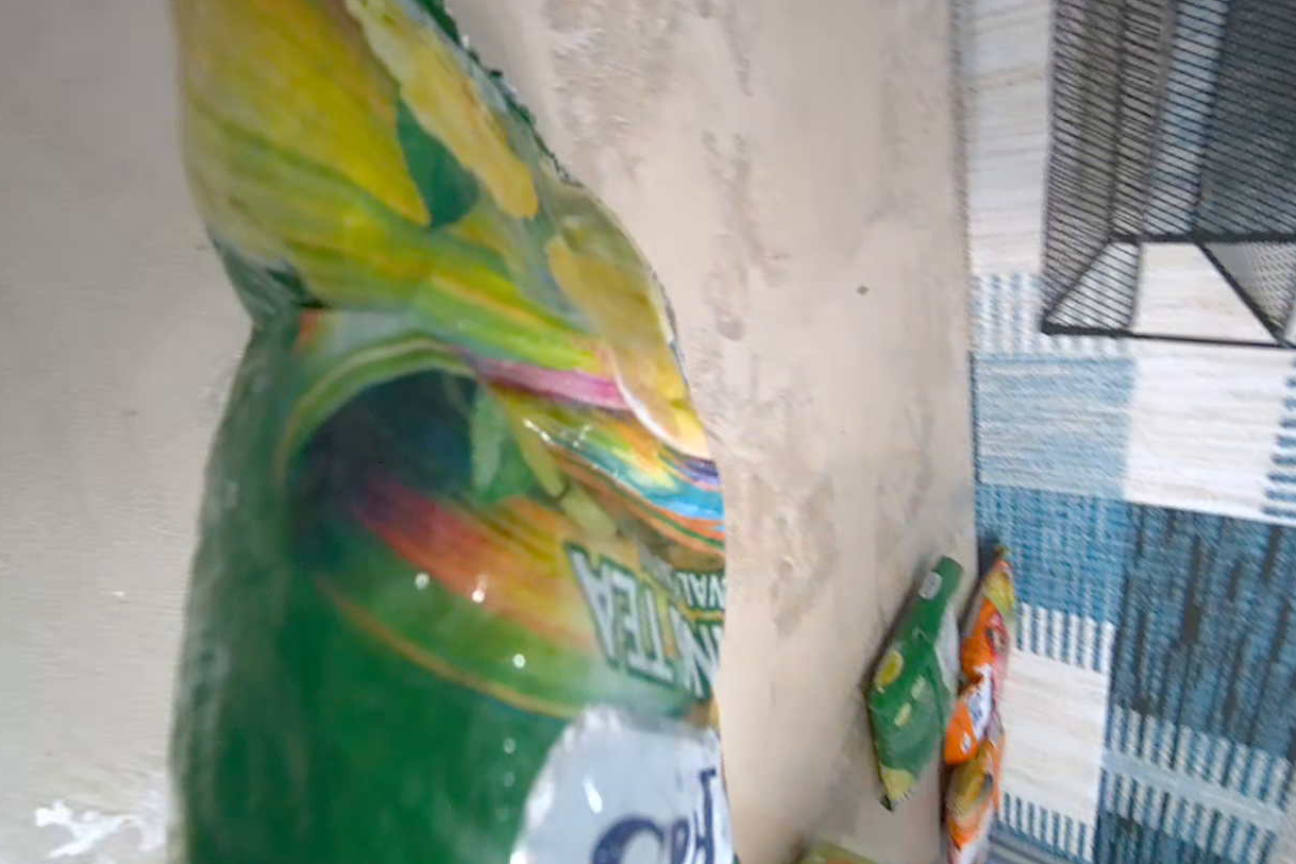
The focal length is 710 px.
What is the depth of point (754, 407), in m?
0.353
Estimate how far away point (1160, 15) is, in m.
0.406
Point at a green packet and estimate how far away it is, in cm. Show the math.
Position in the image: (912, 690)
Endpoints: (881, 785), (954, 560)
Size in pixels = √((954 − 881)² + (785 − 560)²) = 237 px
Physical size ≈ 17.2 cm
Depth = focal length × physical size ÷ size in pixels = 710 × 17.2 ÷ 237 = 51.5 cm
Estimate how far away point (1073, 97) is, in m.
0.459
